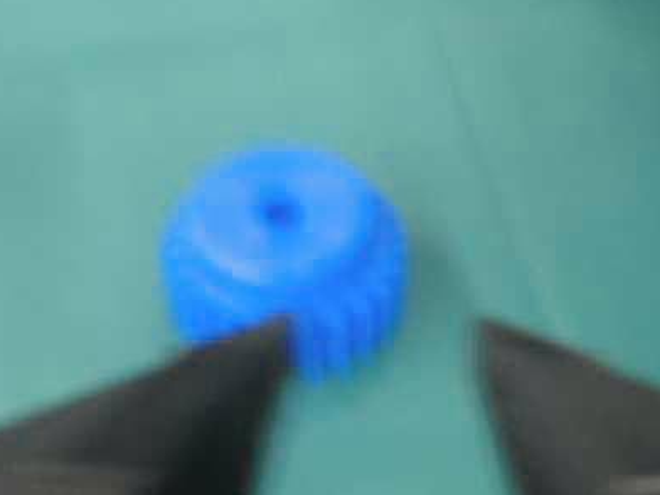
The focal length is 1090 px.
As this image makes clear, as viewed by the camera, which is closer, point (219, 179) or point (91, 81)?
point (219, 179)

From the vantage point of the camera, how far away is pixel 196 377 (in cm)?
12.3

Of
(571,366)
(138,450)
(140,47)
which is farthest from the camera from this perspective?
(140,47)

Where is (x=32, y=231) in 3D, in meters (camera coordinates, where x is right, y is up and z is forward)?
(-0.110, 0.006, 0.411)

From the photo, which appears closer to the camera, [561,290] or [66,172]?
[561,290]

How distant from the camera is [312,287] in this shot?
33.8 cm

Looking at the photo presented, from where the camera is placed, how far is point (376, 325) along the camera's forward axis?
359mm

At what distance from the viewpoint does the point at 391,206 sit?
1.355 ft

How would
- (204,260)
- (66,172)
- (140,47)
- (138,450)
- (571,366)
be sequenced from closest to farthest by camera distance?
(138,450)
(571,366)
(204,260)
(66,172)
(140,47)

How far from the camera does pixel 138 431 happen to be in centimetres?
10.5

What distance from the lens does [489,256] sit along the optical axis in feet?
1.288

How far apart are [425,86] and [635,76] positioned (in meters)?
0.089

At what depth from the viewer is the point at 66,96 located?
465 mm

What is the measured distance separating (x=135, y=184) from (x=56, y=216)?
0.032 m

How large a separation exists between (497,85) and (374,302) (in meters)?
0.149

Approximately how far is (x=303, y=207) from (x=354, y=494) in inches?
3.63

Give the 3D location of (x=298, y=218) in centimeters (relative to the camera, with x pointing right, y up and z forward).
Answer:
(-1.0, 0.9, 35.2)

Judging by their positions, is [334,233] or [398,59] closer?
[334,233]

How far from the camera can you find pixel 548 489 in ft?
0.444

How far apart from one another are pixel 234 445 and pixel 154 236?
27.4 centimetres

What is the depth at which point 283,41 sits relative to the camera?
1.596ft

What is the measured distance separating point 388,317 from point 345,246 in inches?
1.27

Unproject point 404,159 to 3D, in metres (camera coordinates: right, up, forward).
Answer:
(0.029, 0.035, 0.430)
